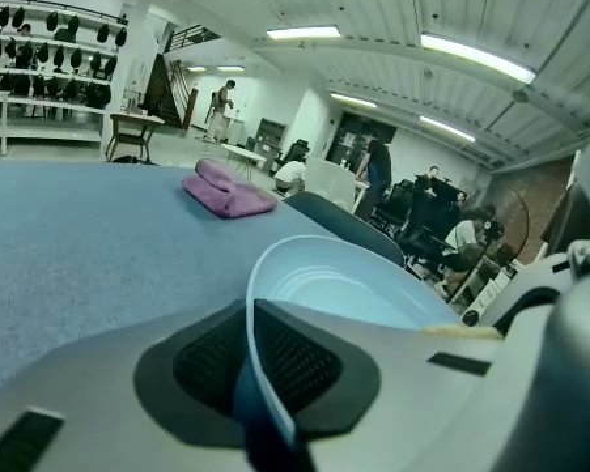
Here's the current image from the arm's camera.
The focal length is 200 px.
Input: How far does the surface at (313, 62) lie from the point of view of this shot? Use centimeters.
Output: 296.0
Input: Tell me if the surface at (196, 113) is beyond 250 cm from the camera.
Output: Yep.
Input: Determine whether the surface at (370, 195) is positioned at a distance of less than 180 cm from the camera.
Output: Nope.
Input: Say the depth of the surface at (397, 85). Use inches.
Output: 113.6
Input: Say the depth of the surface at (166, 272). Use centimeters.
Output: 13.4
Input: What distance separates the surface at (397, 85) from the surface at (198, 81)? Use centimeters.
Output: 467.6
